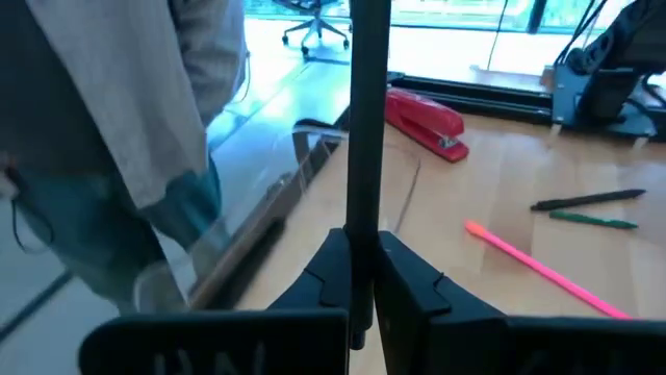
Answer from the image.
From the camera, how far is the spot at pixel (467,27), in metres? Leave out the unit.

2.808

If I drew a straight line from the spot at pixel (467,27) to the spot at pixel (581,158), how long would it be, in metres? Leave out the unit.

2.789

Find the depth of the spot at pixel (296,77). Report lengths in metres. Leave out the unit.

2.664

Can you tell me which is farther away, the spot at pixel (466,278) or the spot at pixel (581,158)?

spot at pixel (581,158)

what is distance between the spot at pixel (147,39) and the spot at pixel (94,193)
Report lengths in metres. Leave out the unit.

0.300

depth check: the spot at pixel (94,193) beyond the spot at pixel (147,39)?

Yes.

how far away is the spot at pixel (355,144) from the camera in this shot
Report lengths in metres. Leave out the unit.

0.092

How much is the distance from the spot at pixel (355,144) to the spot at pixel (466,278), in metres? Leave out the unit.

0.316

